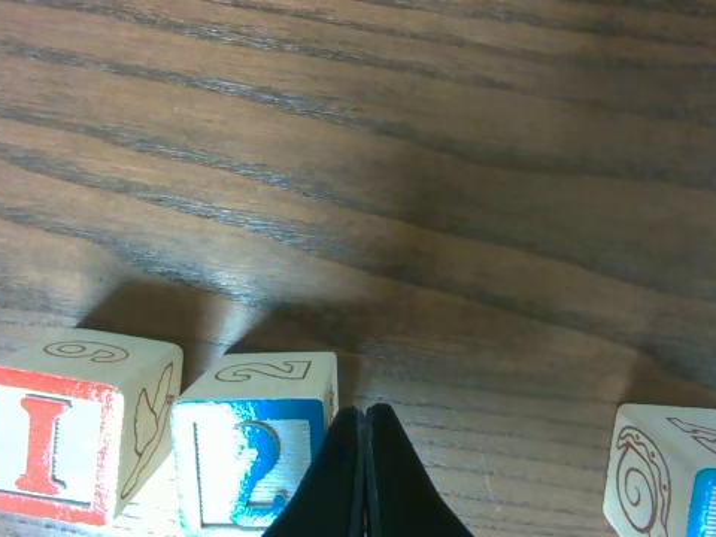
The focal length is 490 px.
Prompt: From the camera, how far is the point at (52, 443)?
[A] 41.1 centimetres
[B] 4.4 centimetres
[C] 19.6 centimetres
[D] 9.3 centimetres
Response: D

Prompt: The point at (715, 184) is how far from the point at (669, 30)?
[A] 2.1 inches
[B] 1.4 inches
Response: B

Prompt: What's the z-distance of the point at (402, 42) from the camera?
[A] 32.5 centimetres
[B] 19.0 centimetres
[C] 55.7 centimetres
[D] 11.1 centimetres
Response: D

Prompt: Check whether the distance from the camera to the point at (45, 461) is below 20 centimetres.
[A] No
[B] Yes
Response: B

